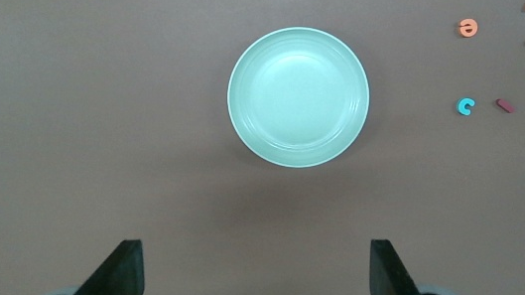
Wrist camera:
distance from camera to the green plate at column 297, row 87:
0.56 m
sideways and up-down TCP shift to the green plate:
0.03 m right; 0.05 m up
